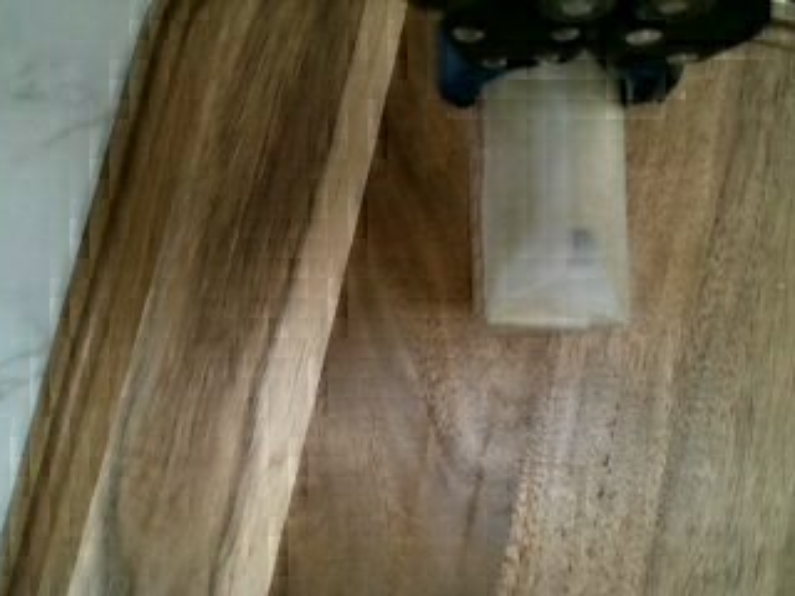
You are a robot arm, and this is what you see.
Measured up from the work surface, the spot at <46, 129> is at 0.0 centimetres.
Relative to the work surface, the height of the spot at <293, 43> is 1.6 centimetres.
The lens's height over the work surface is 27.4 centimetres.
